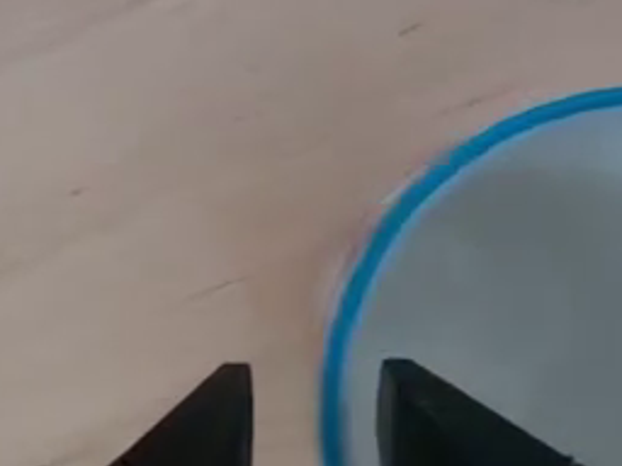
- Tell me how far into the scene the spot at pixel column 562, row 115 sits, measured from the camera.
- approximately 21.2 cm
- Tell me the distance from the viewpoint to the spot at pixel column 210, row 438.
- approximately 7.7 cm
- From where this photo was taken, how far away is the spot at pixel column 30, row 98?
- approximately 19.8 cm
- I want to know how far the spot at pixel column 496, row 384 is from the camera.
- approximately 21.3 cm
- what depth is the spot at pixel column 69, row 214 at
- approximately 20.0 cm
